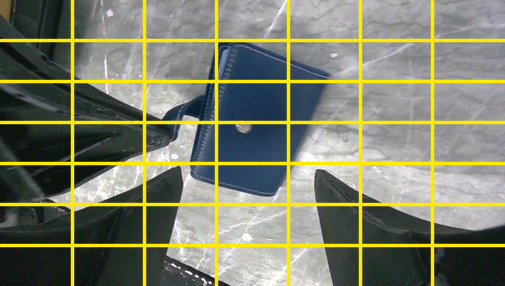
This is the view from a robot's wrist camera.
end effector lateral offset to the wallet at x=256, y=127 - right: 0.5 centimetres
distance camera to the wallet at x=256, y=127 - 17.8 centimetres
